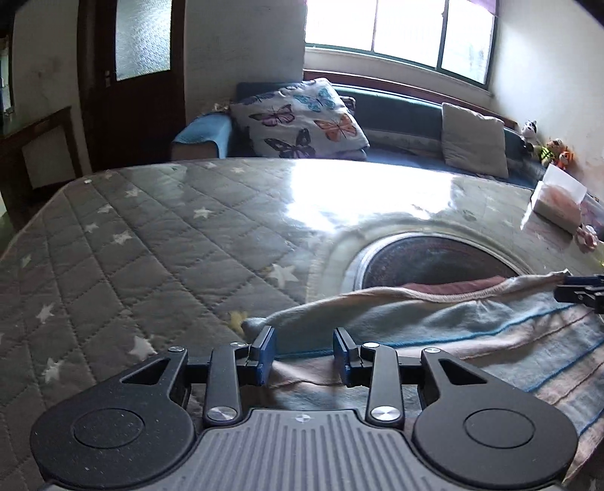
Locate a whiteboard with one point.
I can't answer that: there isn't a whiteboard in the photo.
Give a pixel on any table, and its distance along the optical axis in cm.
(151,234), 27.3 cm
